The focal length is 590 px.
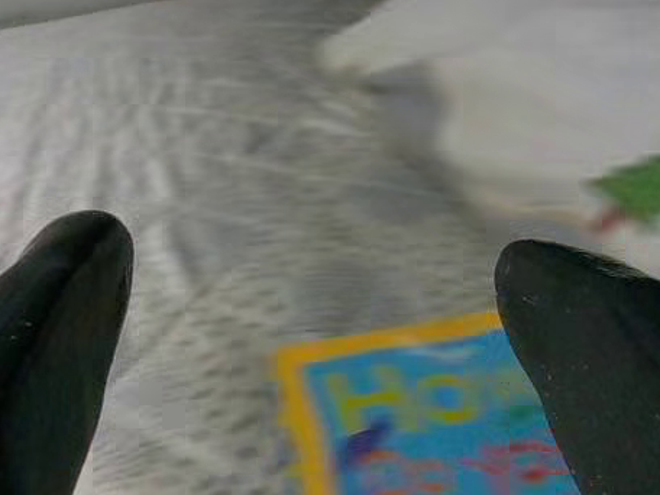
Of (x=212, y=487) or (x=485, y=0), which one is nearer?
(x=212, y=487)

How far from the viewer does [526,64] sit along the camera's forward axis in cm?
38.7

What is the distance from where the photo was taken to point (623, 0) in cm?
36.7

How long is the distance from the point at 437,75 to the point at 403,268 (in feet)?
0.503

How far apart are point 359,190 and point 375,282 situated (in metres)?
0.129

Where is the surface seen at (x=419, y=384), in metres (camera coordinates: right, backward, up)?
(0.048, -0.336, -0.076)

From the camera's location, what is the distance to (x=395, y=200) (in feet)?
1.645

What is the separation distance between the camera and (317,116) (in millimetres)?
660

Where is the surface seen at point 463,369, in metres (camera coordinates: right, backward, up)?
(0.074, -0.343, -0.069)

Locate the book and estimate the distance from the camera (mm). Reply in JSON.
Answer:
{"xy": [452, 453], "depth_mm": 299}

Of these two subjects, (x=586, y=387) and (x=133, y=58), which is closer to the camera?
(x=586, y=387)

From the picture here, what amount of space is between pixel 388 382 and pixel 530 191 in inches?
5.54

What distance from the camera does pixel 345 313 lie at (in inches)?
15.33

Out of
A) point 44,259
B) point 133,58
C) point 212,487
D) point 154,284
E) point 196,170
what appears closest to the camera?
point 44,259

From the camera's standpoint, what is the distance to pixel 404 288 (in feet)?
1.338

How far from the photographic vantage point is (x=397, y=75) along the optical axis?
51.2 cm

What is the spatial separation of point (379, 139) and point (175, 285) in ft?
0.915

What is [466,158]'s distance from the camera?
0.415 metres
